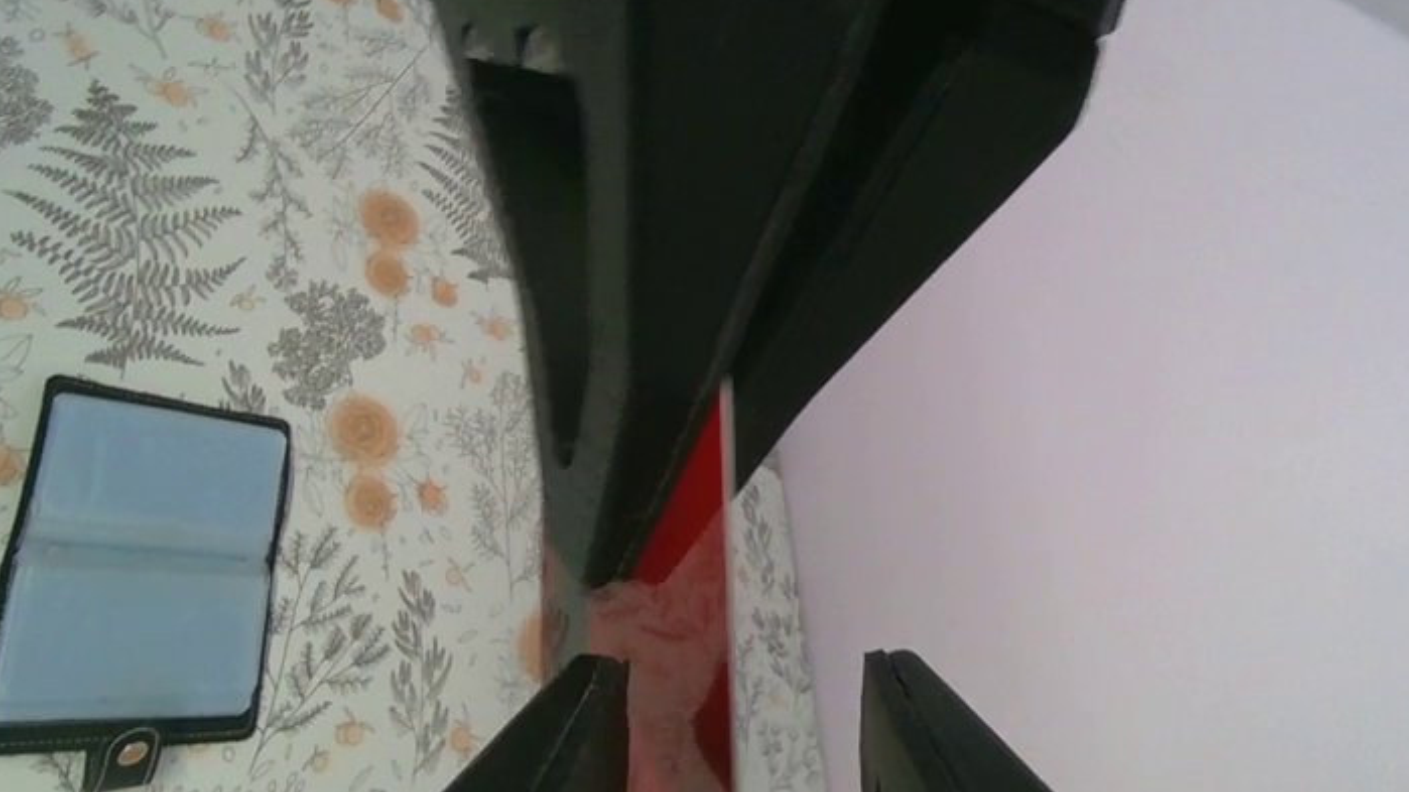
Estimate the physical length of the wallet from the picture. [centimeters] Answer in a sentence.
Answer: Taking its longest dimension, the wallet measures about 17.0 cm.
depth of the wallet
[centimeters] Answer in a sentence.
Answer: From the viewpoint of this photo, the wallet is 36.1 cm away.
